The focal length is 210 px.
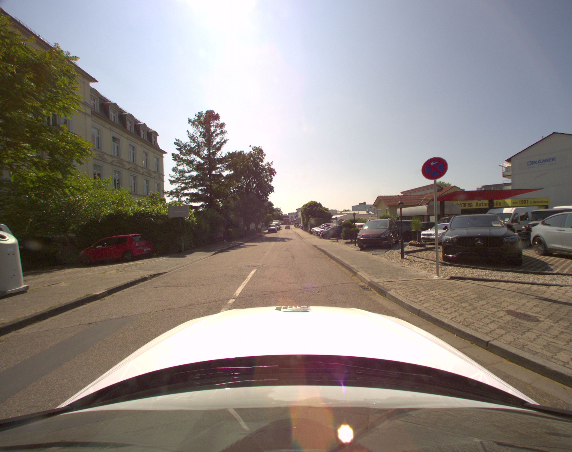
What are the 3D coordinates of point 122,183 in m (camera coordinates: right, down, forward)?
(-18.94, -4.64, 24.19)

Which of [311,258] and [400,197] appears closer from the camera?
[311,258]

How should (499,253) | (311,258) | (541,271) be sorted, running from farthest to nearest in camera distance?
(311,258) > (499,253) > (541,271)

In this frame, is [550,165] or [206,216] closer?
[206,216]

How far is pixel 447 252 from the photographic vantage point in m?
7.29

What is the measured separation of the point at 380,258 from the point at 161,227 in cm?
1282

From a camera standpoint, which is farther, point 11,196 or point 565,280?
point 11,196

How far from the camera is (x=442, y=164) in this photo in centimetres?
562

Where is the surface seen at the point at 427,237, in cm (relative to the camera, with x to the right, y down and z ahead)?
(929, 86, 1445)

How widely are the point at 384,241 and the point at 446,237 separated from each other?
3.85 metres

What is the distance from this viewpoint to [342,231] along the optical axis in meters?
16.9

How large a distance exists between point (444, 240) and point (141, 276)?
10.1 metres

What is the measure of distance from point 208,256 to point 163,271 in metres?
4.41

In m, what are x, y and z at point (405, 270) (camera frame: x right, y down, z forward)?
(3.55, 1.39, 6.58)

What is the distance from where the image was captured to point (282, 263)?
871 cm

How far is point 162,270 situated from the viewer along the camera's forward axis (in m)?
7.83

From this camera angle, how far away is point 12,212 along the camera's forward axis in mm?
11862

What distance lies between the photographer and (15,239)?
201 inches

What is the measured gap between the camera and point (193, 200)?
928 inches

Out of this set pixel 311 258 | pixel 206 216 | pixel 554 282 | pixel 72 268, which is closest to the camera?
pixel 554 282

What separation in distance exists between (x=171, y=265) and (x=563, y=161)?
2265 inches

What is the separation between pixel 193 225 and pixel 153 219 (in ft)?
7.80

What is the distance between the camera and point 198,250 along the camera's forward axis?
593 inches
